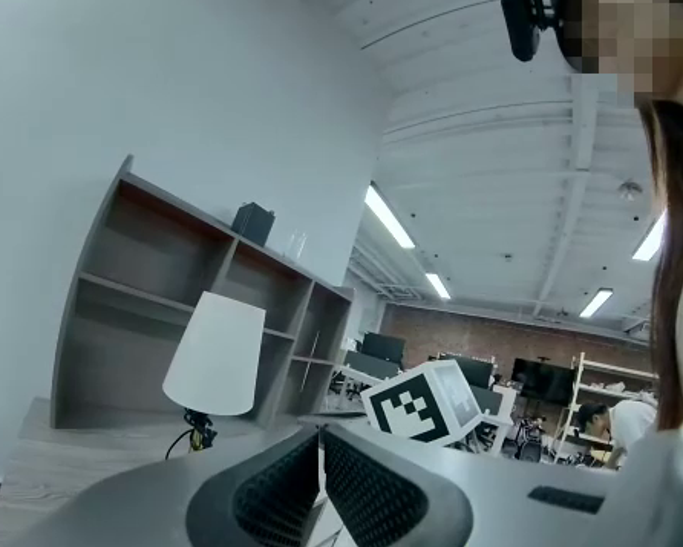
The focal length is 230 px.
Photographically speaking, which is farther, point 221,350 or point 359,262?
point 359,262

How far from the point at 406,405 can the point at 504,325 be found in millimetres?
5804

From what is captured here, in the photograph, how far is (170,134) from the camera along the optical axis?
0.527 meters

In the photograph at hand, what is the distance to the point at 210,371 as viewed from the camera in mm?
280

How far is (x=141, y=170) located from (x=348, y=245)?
0.903 meters

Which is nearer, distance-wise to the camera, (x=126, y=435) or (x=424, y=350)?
(x=126, y=435)

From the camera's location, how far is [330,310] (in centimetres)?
101.1

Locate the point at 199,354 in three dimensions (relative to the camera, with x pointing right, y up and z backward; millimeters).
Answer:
(-205, -112, -284)

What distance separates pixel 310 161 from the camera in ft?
3.150

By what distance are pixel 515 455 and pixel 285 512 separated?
4.608m

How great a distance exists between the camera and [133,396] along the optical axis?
42.3 cm

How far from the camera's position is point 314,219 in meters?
0.989

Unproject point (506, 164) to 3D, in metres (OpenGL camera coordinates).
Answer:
(1.488, 1.033, -1.862)

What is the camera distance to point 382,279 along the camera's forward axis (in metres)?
4.814

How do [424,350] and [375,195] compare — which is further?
[424,350]

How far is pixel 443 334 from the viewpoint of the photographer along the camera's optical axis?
509.2cm

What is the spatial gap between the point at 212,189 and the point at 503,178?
2480 mm

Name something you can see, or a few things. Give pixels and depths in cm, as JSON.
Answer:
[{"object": "lamp", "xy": [215, 356], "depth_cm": 29.0}]
